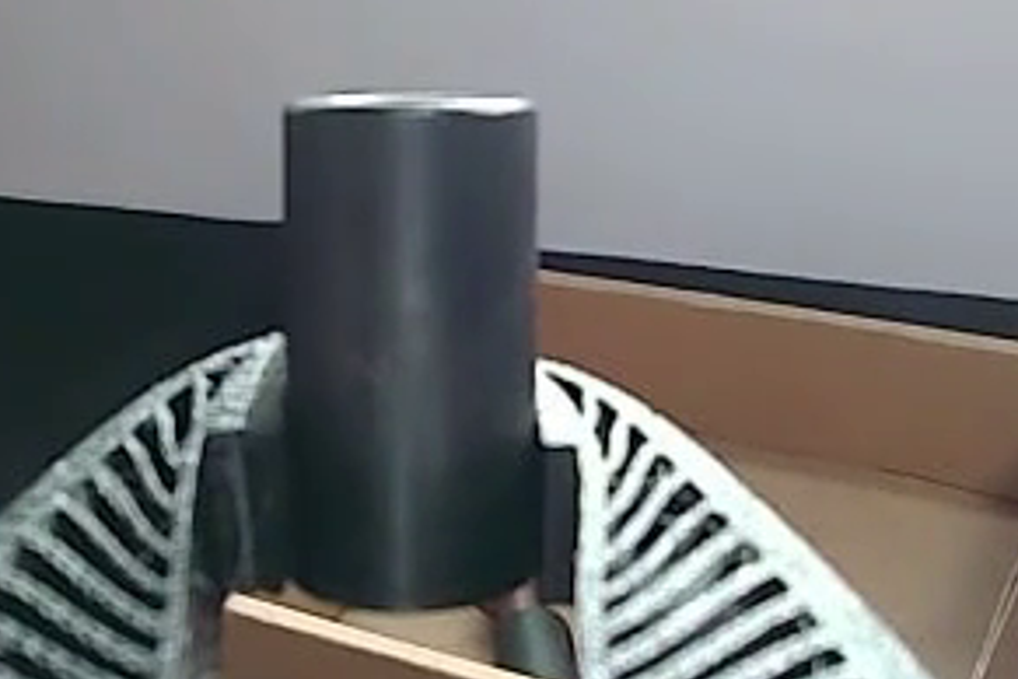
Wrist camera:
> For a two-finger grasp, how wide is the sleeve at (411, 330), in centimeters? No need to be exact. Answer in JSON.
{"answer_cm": 2}
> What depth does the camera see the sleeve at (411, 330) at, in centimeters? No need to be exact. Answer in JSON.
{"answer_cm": 11}
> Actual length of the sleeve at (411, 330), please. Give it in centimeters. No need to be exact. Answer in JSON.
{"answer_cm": 4}
